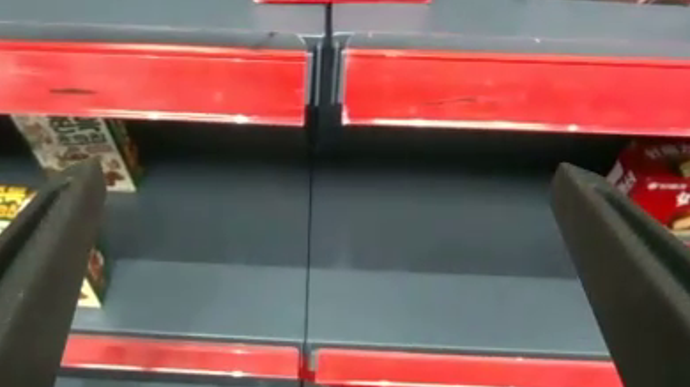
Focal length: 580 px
Q: What's farther from the viewpoint: the surface at (x=441, y=265) or the surface at (x=586, y=22)?
A: surface at (x=441, y=265)
Q: What distance is the surface at (x=483, y=182) from the camera at? Measure in m. Round it. Digits only.
A: 0.73
Q: Tell me the distance from the camera to the surface at (x=483, y=370). Measure in m. Round it. Digits only.
A: 0.61
Q: How far off is the surface at (x=142, y=78) from whoever took this picture? Measure in m. Round it. Digits only.
A: 0.32
Q: Can you tell how far the surface at (x=13, y=288) is from the camera? Measure in m. Round it. Digits only.
A: 0.08
Q: Looking at this photo, what's the depth of the surface at (x=57, y=85)? Measure in m. Round it. Digits only.
A: 0.32
